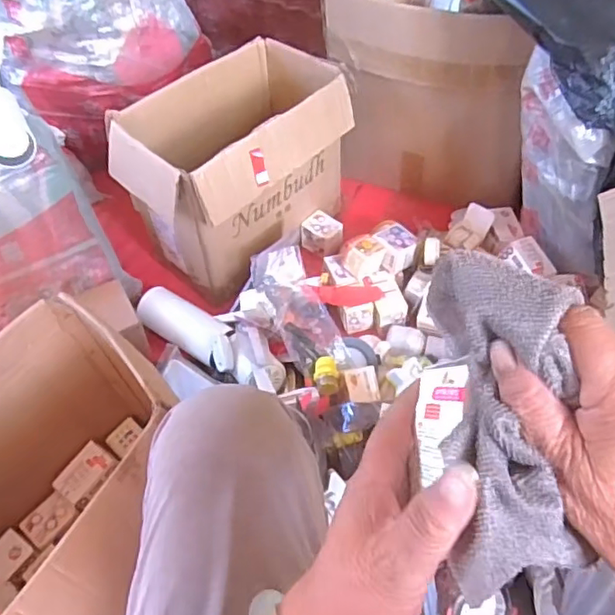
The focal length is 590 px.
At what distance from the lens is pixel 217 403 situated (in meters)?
0.461

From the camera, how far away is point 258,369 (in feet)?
2.964

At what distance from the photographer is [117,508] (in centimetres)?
53.0

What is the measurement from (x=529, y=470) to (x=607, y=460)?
0.030m

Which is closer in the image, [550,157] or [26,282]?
[550,157]

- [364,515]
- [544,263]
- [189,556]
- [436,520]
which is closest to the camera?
[436,520]

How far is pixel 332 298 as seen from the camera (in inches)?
41.55

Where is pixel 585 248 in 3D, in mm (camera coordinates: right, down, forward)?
(457, -98, 973)

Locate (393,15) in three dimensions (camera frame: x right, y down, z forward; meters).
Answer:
(0.144, -0.491, 0.991)

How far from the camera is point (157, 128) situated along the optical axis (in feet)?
3.385

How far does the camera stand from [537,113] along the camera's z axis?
86.2 cm

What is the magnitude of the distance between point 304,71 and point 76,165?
56.3cm

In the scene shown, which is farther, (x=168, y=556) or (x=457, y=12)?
(x=457, y=12)

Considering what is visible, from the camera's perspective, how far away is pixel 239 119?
3.866ft

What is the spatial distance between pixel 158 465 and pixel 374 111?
0.900m

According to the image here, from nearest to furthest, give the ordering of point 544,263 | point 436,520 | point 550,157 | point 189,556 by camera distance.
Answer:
1. point 436,520
2. point 189,556
3. point 550,157
4. point 544,263

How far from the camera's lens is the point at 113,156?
973mm

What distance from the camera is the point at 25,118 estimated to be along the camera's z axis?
3.451 feet

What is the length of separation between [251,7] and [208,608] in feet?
5.011

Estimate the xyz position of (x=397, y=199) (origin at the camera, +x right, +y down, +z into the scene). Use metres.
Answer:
(0.197, -0.238, 1.296)

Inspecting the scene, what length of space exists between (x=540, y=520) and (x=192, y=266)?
2.897ft

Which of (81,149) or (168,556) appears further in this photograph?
(81,149)

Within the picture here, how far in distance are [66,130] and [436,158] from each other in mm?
797
